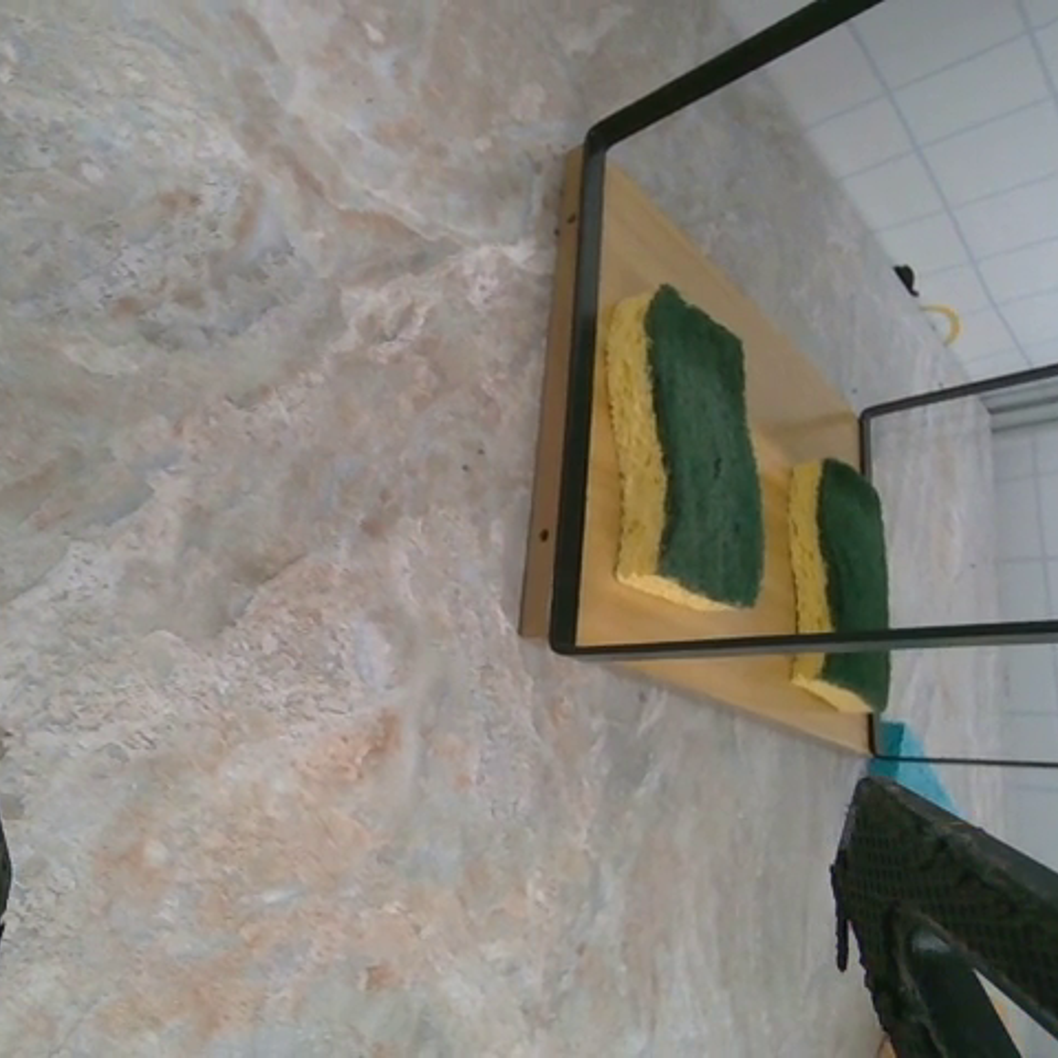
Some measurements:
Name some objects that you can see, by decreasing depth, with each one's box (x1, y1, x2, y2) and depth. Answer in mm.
yellow green sponge: [789, 458, 890, 712]; 409 mm
yellow green sponge: [606, 287, 765, 611]; 304 mm

